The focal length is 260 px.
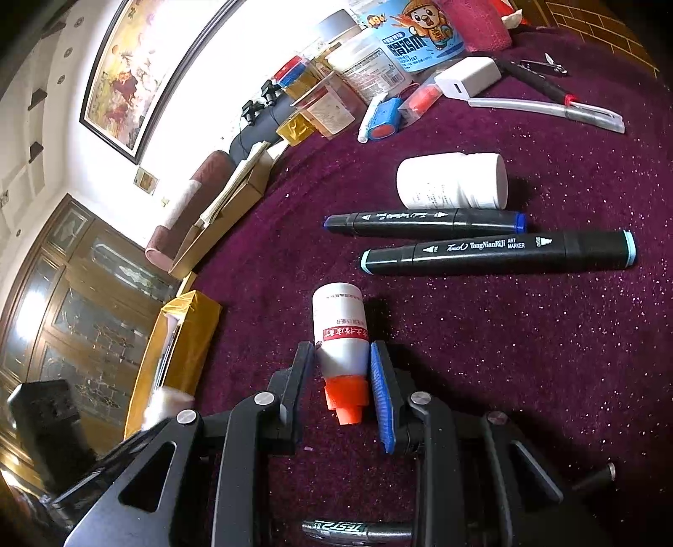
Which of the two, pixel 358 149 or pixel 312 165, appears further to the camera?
pixel 312 165

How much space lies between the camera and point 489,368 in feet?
0.287

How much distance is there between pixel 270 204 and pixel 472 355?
0.347 meters

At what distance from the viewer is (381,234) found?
159mm

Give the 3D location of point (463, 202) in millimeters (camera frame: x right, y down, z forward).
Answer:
(63, -41, 114)

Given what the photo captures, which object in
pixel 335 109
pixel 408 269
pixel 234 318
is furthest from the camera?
pixel 335 109

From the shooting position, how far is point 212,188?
4.990 ft

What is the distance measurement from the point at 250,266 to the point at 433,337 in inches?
9.53

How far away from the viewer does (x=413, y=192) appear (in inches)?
5.19

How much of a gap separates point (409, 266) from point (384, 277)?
0.083 ft

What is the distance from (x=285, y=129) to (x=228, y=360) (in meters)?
0.453

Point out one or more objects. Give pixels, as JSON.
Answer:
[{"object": "framed painting", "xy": [122, 67]}]

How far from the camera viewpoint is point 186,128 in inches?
58.54

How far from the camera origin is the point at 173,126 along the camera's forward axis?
1.451m

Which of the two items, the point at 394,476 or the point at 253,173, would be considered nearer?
the point at 394,476

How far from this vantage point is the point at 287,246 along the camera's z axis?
257mm

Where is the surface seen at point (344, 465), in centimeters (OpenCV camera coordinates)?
(0.3, 8.9, 10.5)

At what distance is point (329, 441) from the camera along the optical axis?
0.118 metres
